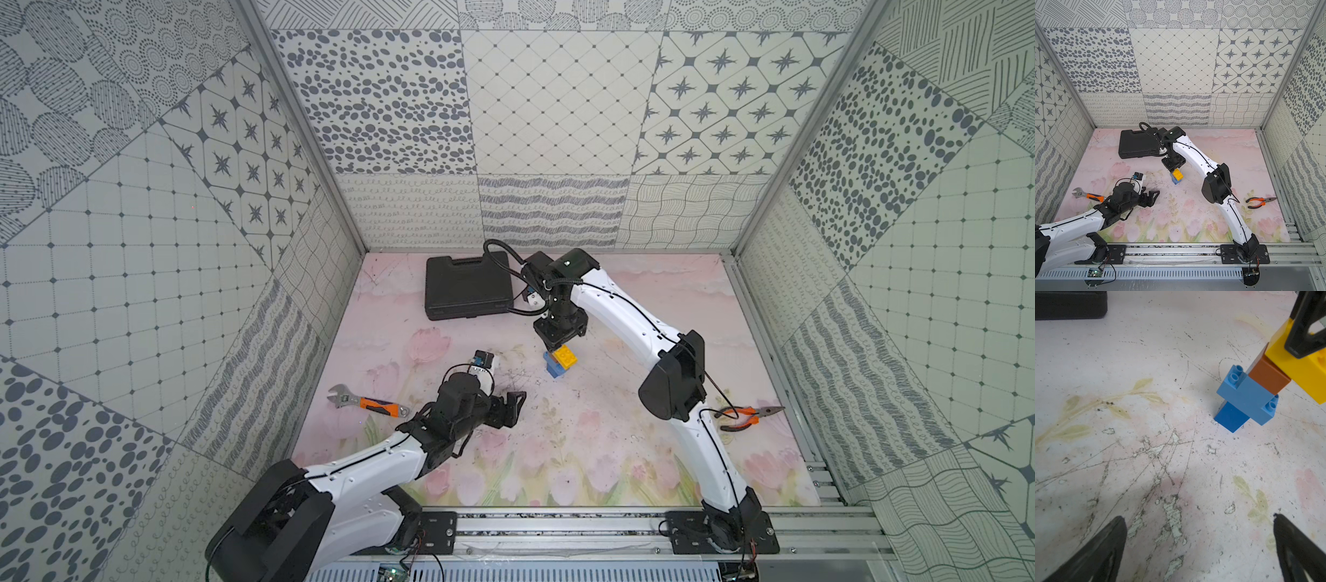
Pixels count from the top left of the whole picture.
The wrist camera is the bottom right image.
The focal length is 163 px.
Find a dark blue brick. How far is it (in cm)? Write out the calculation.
Position in the image: (1230, 417)
Edge pixels: (1219, 409), (1241, 425)
Apparent size = √((1241 - 1219)² + (425 - 409)²) = 27 px
Real size ≈ 3.2 cm
Depth = focal length × real size / apparent size = 163 × 3.2 / 27 = 19.3 cm
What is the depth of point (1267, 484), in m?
0.20
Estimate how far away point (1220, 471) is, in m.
0.19
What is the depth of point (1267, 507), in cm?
18.9
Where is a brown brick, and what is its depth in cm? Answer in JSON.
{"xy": [1268, 375], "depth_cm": 14.2}
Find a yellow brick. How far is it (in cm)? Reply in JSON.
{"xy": [1307, 371], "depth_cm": 12.6}
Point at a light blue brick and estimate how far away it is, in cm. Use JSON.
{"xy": [1247, 396], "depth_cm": 16.4}
